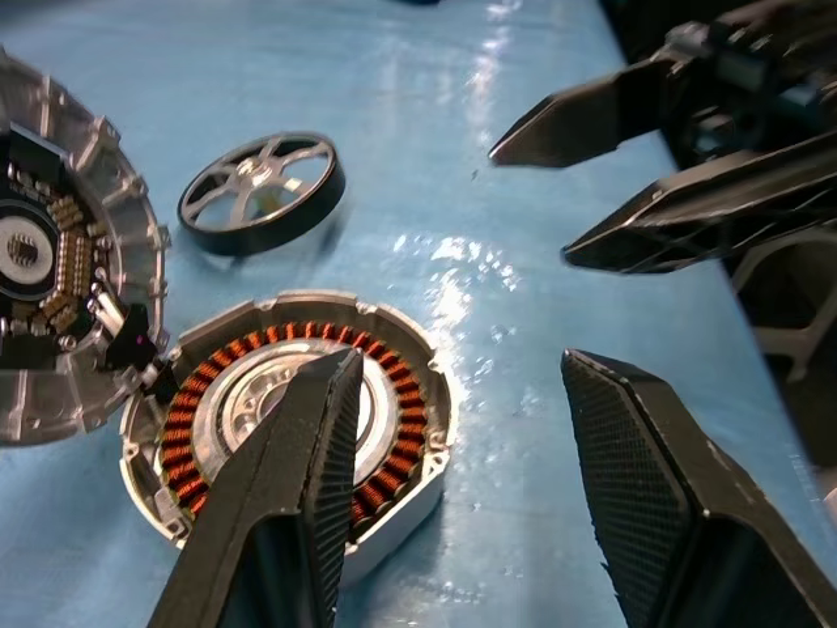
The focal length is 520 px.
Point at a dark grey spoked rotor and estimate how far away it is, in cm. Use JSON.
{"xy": [251, 177], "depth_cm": 24.5}
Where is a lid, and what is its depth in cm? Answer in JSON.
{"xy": [83, 238], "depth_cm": 14.0}
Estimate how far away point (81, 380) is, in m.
0.13
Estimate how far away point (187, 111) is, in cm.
36.0
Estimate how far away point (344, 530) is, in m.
0.09
